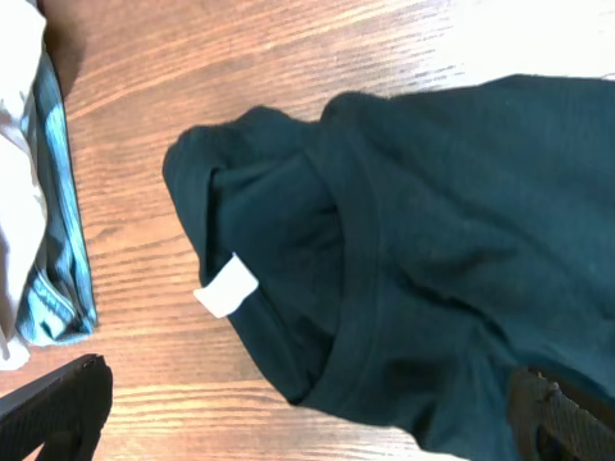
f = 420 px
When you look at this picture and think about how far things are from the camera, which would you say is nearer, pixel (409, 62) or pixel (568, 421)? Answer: Pixel (568, 421).
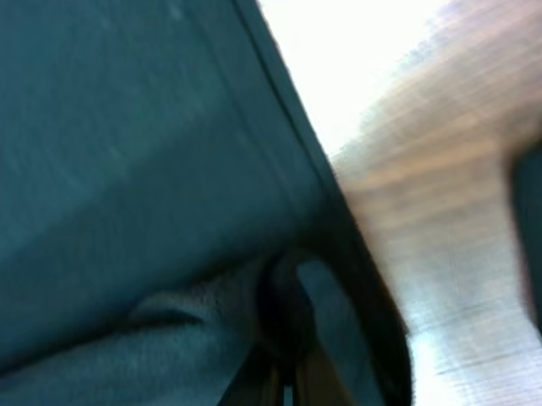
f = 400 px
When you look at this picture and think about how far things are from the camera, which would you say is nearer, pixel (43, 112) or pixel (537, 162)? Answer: Pixel (537, 162).
